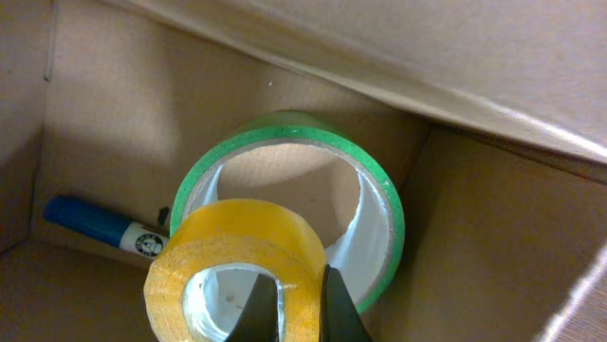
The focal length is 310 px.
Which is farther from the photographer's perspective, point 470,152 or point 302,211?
point 302,211

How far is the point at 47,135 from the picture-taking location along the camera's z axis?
0.152 m

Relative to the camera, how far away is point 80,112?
0.149 meters

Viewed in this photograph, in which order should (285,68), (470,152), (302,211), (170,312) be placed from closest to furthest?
(170,312) → (470,152) → (285,68) → (302,211)

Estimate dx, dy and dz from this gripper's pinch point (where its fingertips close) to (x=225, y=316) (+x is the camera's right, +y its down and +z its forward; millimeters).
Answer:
(-26, 16, 11)

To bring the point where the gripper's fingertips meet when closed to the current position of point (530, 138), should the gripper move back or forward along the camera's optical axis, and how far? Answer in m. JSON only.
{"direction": "back", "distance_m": 0.027}

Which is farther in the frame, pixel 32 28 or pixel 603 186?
pixel 32 28

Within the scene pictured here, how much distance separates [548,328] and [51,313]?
181mm

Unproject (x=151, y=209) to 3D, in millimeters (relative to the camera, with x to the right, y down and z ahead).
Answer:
(-80, 21, 164)

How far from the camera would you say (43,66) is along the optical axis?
0.143m

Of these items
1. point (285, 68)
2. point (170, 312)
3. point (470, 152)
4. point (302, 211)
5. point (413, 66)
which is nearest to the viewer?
point (413, 66)

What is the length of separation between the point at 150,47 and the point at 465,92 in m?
0.139

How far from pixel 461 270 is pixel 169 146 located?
0.140 meters

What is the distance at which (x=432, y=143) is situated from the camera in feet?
0.493

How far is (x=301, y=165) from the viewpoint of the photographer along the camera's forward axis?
0.526ft

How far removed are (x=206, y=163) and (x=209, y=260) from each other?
3.7 centimetres

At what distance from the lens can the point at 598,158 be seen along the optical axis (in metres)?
0.064

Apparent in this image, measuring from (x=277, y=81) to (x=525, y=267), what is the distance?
4.71 inches

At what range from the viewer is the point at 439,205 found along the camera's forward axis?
0.419 feet

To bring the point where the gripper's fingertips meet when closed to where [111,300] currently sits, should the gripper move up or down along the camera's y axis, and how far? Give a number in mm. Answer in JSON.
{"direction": "down", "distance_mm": 30}

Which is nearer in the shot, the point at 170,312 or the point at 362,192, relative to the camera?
the point at 170,312

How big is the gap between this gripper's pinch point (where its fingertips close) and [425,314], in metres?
0.055

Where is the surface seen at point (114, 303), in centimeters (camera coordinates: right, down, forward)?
(-9.2, 6.6, 15.0)

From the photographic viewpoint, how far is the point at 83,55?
0.467 feet

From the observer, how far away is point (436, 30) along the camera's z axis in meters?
0.052

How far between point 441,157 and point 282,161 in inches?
2.99

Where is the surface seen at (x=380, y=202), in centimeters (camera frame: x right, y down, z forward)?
(3.0, 1.2, 11.7)
